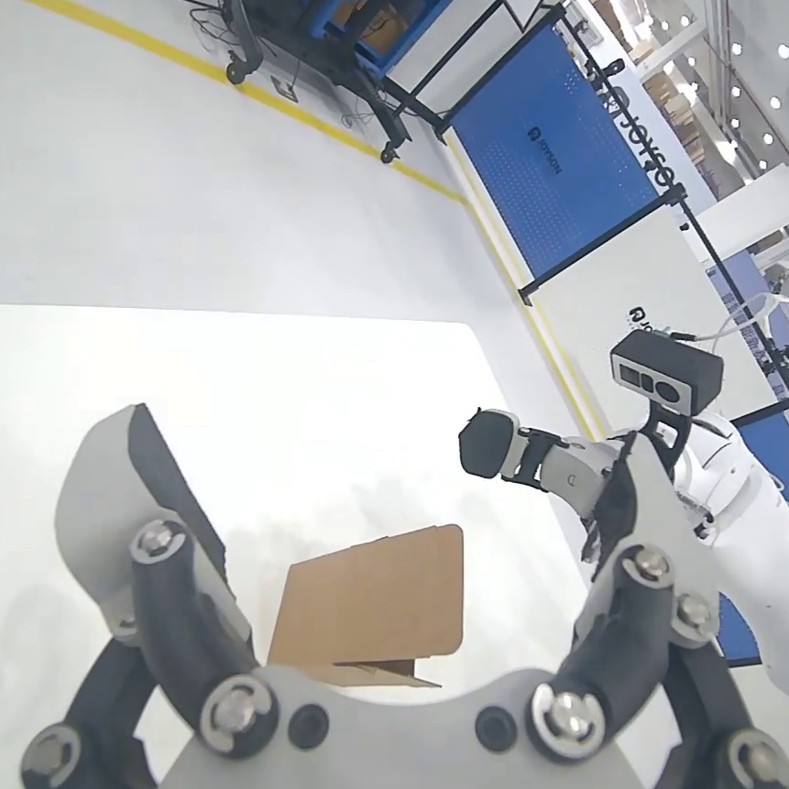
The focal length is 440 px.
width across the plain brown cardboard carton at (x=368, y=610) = 91 mm
